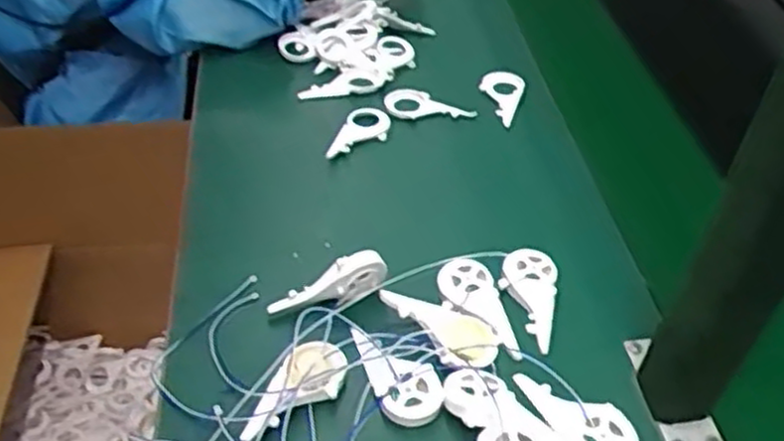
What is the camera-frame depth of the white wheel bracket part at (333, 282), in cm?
58.0
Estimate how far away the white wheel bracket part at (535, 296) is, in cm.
60.4
